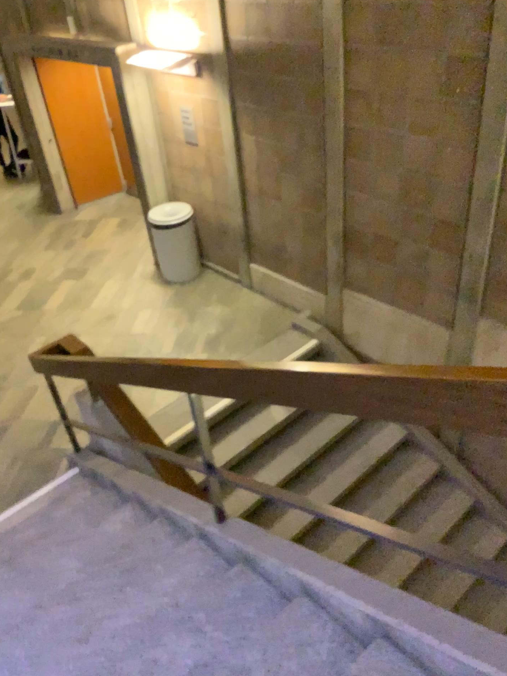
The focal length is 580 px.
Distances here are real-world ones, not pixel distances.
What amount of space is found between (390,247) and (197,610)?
3.06m

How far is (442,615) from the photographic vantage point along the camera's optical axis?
1537 millimetres

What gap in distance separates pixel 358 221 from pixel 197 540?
112 inches

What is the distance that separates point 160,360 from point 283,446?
2.56 m

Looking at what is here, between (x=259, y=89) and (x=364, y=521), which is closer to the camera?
(x=364, y=521)

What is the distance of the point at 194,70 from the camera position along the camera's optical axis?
497 centimetres

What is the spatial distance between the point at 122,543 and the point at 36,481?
152 cm

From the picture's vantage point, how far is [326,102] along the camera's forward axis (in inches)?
162

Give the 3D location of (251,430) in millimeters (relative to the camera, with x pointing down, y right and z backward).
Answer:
(721, -17, -4485)

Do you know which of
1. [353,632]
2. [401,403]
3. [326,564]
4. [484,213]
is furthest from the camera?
[484,213]

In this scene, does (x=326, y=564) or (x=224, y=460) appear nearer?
(x=326, y=564)

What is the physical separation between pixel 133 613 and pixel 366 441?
9.06 ft

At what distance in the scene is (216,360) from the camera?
1.86m

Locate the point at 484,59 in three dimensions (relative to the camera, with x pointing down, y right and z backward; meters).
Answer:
(-1.55, 1.29, -3.20)

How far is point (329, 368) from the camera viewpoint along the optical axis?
4.32 feet

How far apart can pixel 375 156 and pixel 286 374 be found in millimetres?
3005

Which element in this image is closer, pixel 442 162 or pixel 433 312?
pixel 442 162

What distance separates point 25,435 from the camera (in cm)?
447

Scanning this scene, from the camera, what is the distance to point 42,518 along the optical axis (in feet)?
11.2

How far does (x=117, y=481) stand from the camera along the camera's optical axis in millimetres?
3477

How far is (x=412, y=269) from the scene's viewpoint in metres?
4.27

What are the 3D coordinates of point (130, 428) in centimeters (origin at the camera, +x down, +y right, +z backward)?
(55, -75, -351)

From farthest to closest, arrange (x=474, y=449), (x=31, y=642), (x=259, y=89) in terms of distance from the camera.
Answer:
(x=259, y=89)
(x=474, y=449)
(x=31, y=642)
